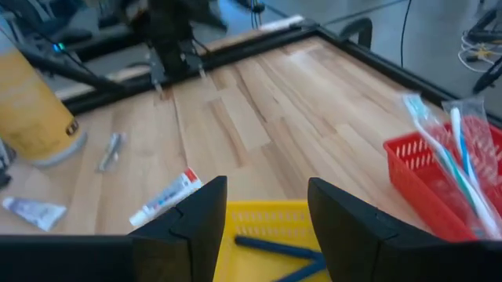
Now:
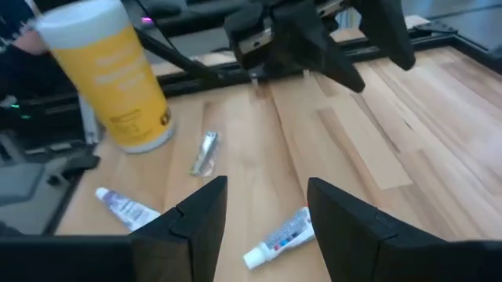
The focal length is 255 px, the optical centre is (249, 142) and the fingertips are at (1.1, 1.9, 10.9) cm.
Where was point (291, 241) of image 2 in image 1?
[168, 200]
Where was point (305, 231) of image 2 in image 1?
[181, 191]
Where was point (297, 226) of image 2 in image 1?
[174, 188]
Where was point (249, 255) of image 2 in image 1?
[133, 217]
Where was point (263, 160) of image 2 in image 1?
[160, 149]
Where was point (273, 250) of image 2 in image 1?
[152, 209]
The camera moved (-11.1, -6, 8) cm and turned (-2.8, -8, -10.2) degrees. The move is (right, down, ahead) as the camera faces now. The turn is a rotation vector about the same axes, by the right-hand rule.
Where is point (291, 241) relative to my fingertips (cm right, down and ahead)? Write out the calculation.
Match in image 1: (168, 200)
Lens distortion: small
Without the rotation = (168, 200) rotated by (2.8, 8, 10.2) degrees = (199, 174)
Disparity in x = 199 − 291 = -92 px
Pixels from centre = 199 − 249 = -50 px
Depth = (focal length × move right − pixels from centre × move ahead) ÷ disparity = (255 × (-11.1) − (-50) × 8) ÷ (-92) = (-2830.5 − (-400)) ÷ (-92) = -2430.5 ÷ (-92) = 26.4 cm
Right of the camera ≈ 4.4 cm
Down from the camera ≈ 10.4 cm
From the fingertips = (right, down, depth) − fingertips = (4.4, 10.4, 26.4) − (1.1, 1.9, 10.9) = (3.3, 8.5, 15.5) cm
Would the fingertips close on that exact spot? no
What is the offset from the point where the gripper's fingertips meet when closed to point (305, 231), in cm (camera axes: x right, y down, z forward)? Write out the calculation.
Match in image 1: (181, 191)
Lens distortion: small
Without the rotation = (181, 191) rotated by (2.8, 8, 10.2) degrees = (212, 168)
Disparity in x = 212 − 305 = -93 px
Pixels from centre = 212 − 249 = -37 px
Depth = (focal length × move right − pixels from centre × move ahead) ÷ disparity = (255 × (-11.1) − (-37) × 8) ÷ (-93) = (-2830.5 − (-296)) ÷ (-93) = -2534.5 ÷ (-93) = 27.3 cm
Right of the camera = (x − centre x) × depth ÷ focal length = (305 − 249) × 27.3 ÷ 255 = 6.0 cm
Down from the camera = (y − centre y) × depth ÷ focal length = (231 − 142) × 27.3 ÷ 255 = 9.5 cm
From the fingertips = (right, down, depth) − fingertips = (6.0, 9.5, 27.3) − (1.1, 1.9, 10.9) = (4.9, 7.6, 16.4) cm
Would the fingertips close on that exact spot? no
